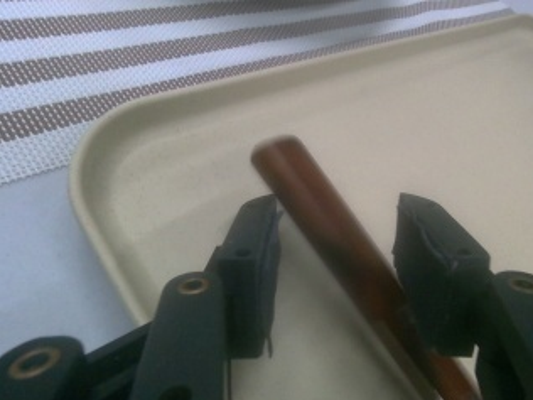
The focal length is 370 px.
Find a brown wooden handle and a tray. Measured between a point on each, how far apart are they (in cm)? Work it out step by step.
Brown wooden handle: at (297, 181), depth ≈ 9.4 cm
Tray: at (471, 117), depth ≈ 20.7 cm
Gap in the image plane ≈ 10.6 cm
Depth gap = 20.7 - 9.4 = 11.3 cm
Distance = √(gap in the image plane² + depth gap²) = √(10.6² + 11.3²) = 15.5 cm
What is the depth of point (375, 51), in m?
0.19
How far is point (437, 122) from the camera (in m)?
0.19
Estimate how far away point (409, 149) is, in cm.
17.3
